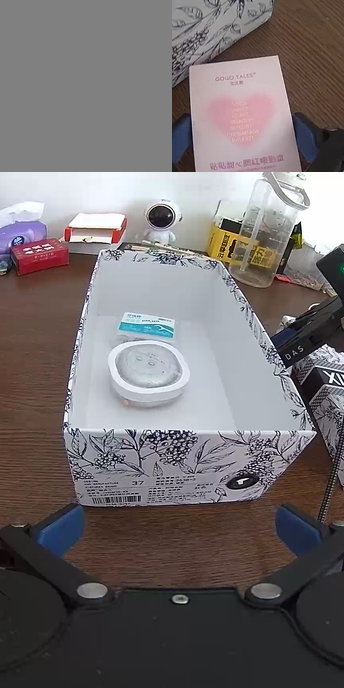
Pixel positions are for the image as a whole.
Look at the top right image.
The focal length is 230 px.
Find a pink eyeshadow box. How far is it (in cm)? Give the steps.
Location: (243, 122)
Edges: (191, 129), (292, 119)
Span in pixels = √((292 - 191)² + (129 - 119)²) = 101 px
Physical span ≈ 5.6 cm
Distance from the camera = focal length × physical span / span in pixels = 230 × 5.6 / 101 = 12.8 cm
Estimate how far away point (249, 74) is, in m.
0.140
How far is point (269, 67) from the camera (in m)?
0.143
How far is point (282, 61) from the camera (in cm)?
18.6
